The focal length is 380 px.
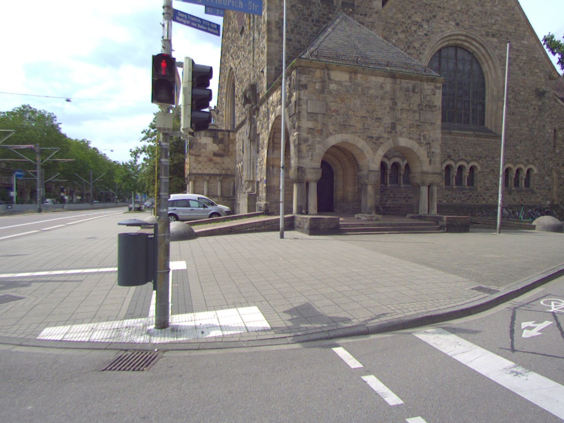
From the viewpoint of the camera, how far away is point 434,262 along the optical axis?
27.8ft

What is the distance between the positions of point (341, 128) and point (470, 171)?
15.0 meters

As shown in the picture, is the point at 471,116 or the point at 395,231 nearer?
the point at 395,231

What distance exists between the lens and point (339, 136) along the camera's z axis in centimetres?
1583

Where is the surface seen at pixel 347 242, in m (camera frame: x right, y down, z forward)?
(2.02, 0.91, 11.74)

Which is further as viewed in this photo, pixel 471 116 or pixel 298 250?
pixel 471 116

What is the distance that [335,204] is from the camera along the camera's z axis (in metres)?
22.7

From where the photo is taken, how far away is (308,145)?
1542cm

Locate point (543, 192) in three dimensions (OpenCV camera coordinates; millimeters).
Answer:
(19704, -1353, 28248)

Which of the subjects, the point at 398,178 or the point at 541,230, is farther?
the point at 398,178

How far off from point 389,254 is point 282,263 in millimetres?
2869

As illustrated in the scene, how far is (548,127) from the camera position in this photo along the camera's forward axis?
28189 millimetres

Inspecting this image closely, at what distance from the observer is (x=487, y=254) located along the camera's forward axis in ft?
32.0

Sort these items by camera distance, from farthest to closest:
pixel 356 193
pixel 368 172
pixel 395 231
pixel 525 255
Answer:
1. pixel 356 193
2. pixel 368 172
3. pixel 395 231
4. pixel 525 255

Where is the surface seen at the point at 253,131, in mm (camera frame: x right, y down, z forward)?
(-1673, -4559, 22622)

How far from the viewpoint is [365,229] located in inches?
579

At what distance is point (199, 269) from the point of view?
7.97 m

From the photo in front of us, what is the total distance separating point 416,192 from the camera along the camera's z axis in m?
17.8

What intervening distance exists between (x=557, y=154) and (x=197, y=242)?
30891 mm

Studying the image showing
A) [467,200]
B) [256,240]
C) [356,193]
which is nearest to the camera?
[256,240]

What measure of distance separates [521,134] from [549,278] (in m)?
24.5

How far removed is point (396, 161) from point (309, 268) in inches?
750

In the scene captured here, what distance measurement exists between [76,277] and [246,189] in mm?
19236
